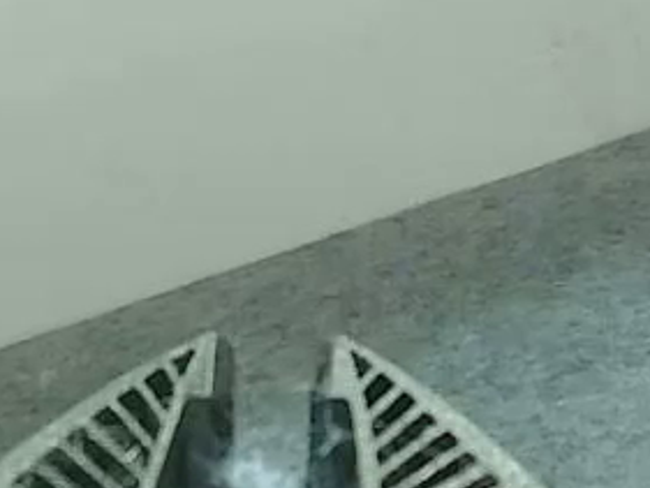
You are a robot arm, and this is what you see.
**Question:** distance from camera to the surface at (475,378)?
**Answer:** 37.7 cm

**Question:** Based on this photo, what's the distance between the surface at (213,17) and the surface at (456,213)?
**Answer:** 14.5 cm

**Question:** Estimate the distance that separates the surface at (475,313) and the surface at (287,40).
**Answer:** 14.9 cm

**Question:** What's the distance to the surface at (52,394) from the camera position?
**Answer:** 44.5 cm

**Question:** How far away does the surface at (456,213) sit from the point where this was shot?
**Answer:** 48.9 cm

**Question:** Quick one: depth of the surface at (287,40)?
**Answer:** 46.2 cm

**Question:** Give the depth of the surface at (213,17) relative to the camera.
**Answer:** 45.0 cm

